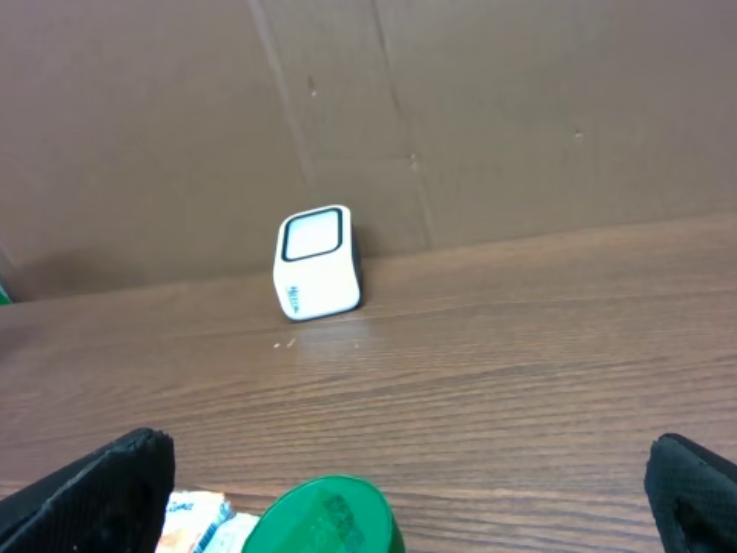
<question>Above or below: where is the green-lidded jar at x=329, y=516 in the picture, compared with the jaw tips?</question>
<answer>Below.</answer>
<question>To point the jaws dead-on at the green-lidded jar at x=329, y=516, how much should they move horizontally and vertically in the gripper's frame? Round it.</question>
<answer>Left by 3 centimetres / down by 10 centimetres.</answer>
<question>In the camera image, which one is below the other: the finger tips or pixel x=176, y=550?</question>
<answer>Pixel x=176, y=550.</answer>
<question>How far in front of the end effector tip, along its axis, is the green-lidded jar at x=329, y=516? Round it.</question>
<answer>7 centimetres.</answer>
